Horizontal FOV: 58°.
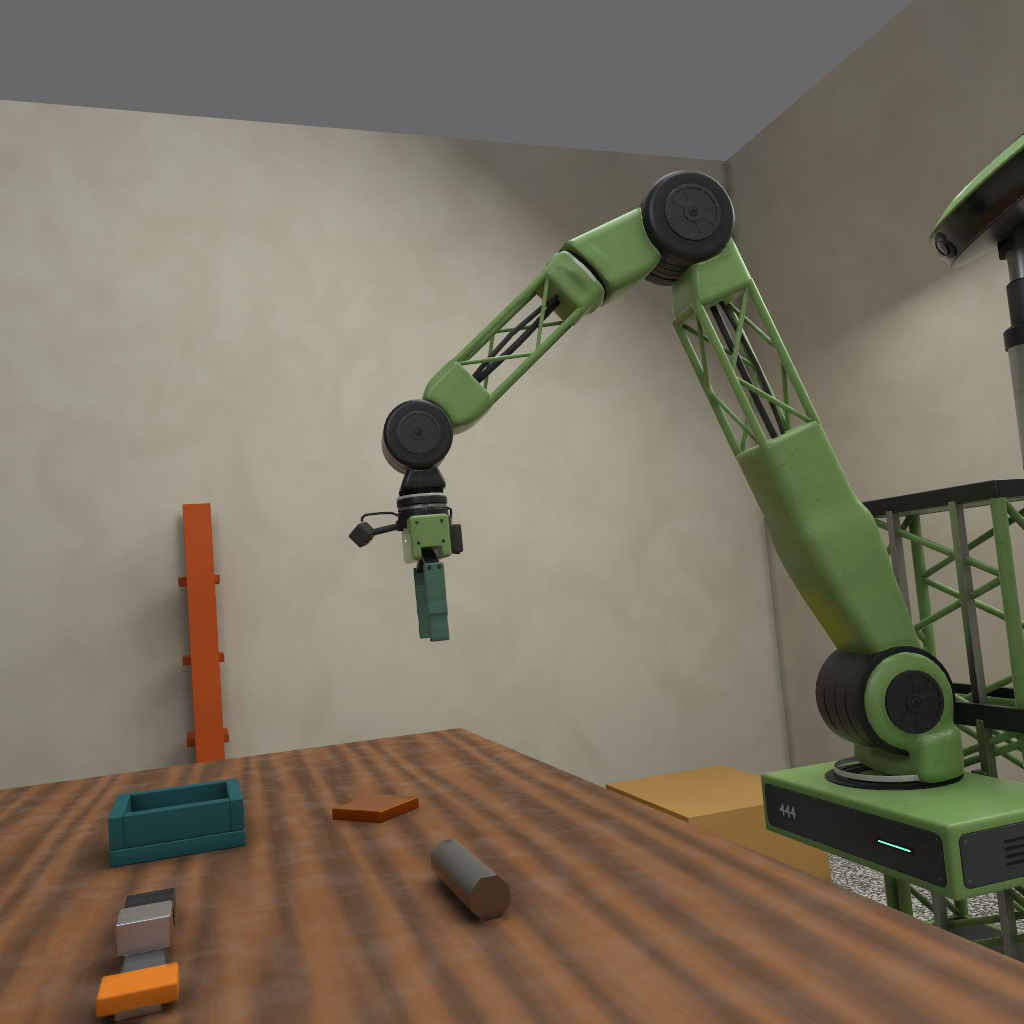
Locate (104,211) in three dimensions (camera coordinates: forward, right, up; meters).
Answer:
(3.785, -1.668, 1.230)

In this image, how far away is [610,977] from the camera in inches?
24.05

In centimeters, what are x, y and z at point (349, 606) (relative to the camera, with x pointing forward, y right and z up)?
(393.7, -69.2, -40.2)

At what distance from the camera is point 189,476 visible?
12.409ft

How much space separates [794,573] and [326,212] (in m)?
3.375

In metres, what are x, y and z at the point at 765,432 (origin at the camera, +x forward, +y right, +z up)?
(4.604, 1.263, 0.396)

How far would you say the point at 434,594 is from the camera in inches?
43.07

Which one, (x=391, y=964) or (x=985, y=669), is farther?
(x=985, y=669)

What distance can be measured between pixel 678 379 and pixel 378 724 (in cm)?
218.9

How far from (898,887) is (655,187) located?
3.508 ft

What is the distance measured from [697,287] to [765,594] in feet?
11.872

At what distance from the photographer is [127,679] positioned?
11.898 feet

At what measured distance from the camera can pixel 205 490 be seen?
3797 millimetres

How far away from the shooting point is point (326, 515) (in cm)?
394.6

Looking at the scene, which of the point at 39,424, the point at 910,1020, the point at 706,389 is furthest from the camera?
the point at 39,424

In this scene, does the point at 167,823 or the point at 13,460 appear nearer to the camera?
the point at 167,823

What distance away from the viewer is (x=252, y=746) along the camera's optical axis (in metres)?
3.750

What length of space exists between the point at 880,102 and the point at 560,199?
4.791 ft

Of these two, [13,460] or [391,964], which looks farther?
[13,460]

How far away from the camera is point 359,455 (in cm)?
402.0

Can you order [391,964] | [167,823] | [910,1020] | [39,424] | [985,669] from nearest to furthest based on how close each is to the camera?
[910,1020]
[391,964]
[167,823]
[985,669]
[39,424]

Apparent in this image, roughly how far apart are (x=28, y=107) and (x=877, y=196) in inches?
136.54

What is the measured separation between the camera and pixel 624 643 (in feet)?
14.214
